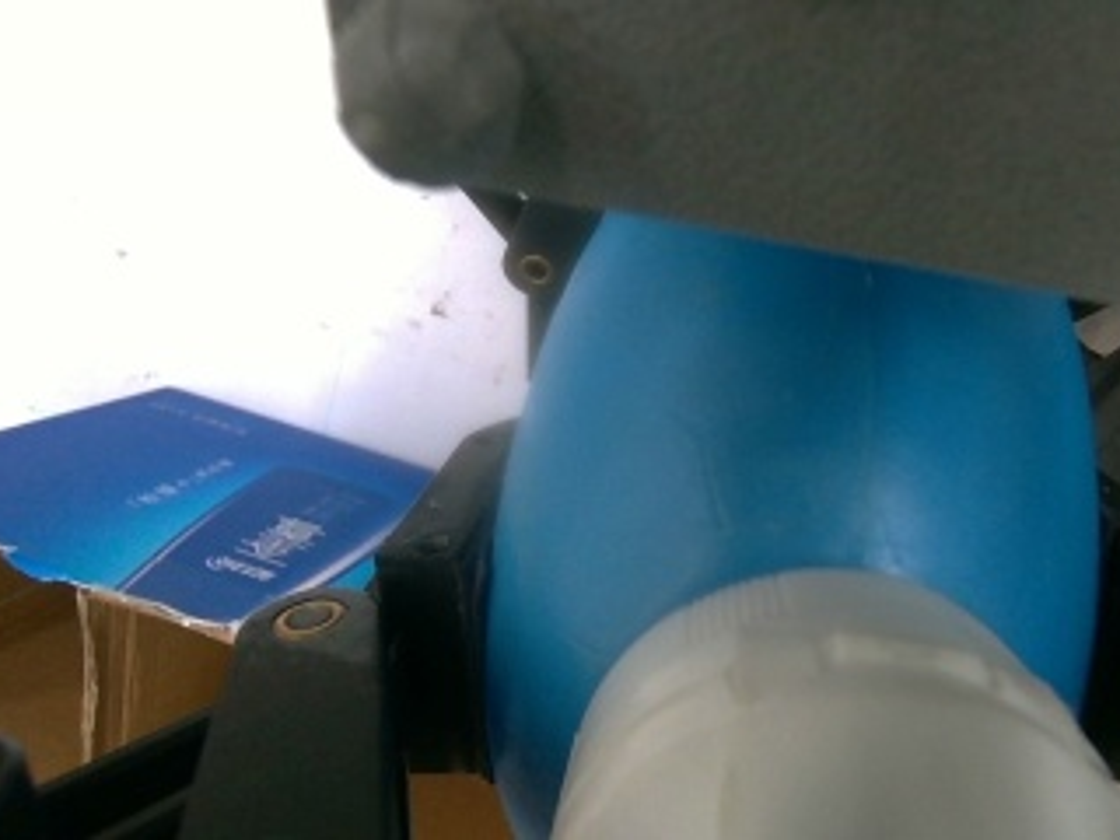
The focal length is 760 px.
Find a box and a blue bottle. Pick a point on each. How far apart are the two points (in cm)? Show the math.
Box: at (138, 516), depth ≈ 26.7 cm
Blue bottle: at (806, 411), depth ≈ 6.9 cm
Gap in the image plane ≈ 20.5 cm
Depth gap = 26.7 − 6.9 = 19.8 cm
Distance = √(gap in the image plane² + depth gap²) = √(20.5² + 19.8²) = 28.5 cm
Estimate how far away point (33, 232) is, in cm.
36.3
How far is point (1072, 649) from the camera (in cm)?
7.4
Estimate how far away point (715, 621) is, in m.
0.060
